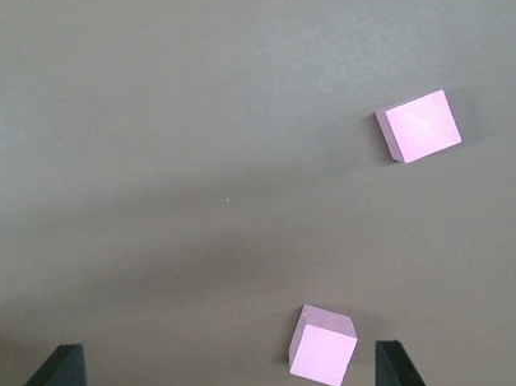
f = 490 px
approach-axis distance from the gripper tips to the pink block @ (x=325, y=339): 14.1 inches
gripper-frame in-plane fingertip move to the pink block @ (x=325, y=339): right: 3.2 inches / down: 6.7 inches
